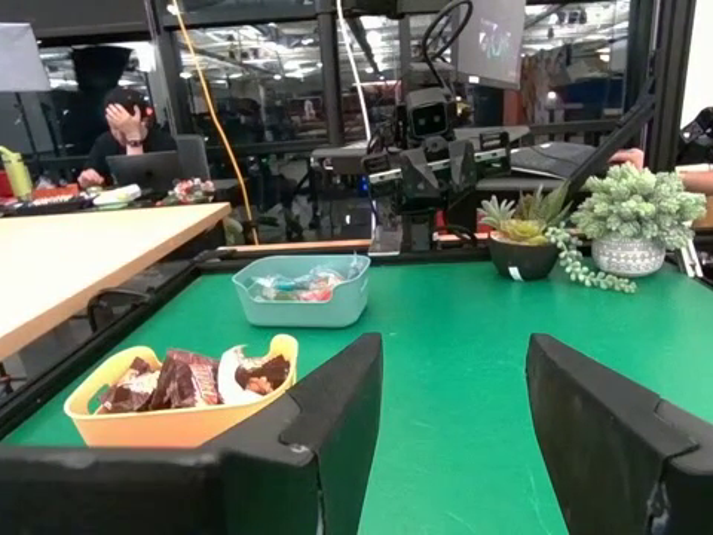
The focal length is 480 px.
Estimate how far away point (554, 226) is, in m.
0.658
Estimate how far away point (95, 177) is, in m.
2.353
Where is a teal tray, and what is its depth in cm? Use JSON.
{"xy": [330, 314], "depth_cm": 54.4}
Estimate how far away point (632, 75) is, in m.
3.154
